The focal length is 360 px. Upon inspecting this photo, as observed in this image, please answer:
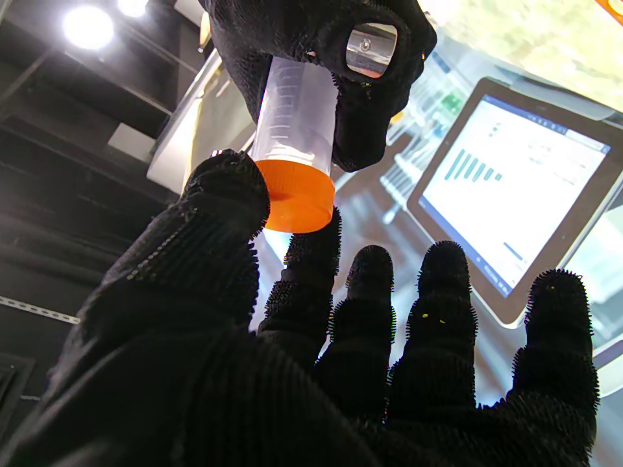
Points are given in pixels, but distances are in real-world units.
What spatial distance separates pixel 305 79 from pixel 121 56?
456.9cm

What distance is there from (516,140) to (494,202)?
0.474ft

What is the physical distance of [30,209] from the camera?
2.600m

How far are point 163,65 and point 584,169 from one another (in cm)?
437.1

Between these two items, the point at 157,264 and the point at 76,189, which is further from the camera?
the point at 76,189

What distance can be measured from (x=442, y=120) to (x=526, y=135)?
227 millimetres

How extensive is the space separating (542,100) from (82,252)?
9.206 ft

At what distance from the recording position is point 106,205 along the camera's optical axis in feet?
10.149

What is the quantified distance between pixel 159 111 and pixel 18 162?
1341 mm

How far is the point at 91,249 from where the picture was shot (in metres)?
2.616

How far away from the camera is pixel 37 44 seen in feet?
11.874

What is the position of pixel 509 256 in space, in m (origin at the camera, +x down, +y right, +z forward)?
(0.041, 0.358, 0.614)

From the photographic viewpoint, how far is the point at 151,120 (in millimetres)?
3840

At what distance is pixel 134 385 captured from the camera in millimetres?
55

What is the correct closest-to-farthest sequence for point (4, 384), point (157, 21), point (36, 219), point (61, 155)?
point (4, 384), point (36, 219), point (61, 155), point (157, 21)

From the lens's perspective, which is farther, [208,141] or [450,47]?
[208,141]

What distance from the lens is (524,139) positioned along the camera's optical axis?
2.250 ft

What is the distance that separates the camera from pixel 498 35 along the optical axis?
1.925 ft

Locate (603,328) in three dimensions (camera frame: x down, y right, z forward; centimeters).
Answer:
(13.5, 41.5, 46.9)

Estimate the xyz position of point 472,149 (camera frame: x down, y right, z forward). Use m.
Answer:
(-0.189, 0.362, 0.770)

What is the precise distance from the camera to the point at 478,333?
1.953ft

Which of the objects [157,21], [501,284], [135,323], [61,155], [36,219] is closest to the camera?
[135,323]

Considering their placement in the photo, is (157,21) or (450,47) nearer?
(450,47)
